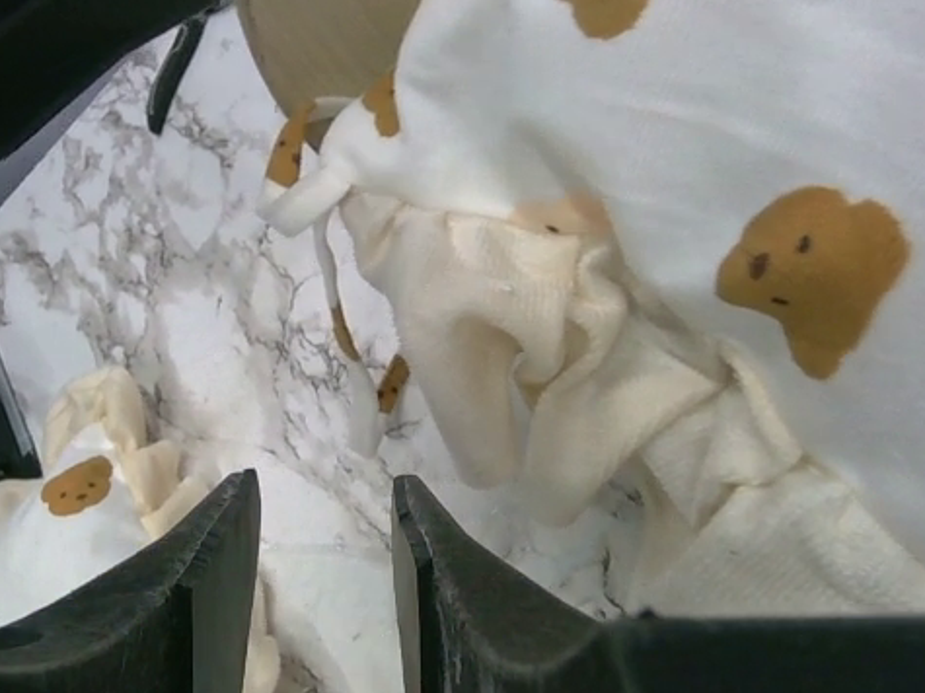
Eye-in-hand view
If the goal is to move the gripper away from the small bear-print pillow at pixel x=55, y=503, is the correct sideways direction left or right? right
if the bear-print cushion at pixel x=737, y=152 stays where it is, does the gripper have to go left to line up with it? (yes/no) No.
To be placed on the small bear-print pillow at pixel x=55, y=503, does the bear-print cushion at pixel x=737, y=152 have to go down or up in the frame? down
Would you say the bear-print cushion at pixel x=737, y=152 is closer to the viewer than the small bear-print pillow at pixel x=55, y=503, or farther from the viewer? closer
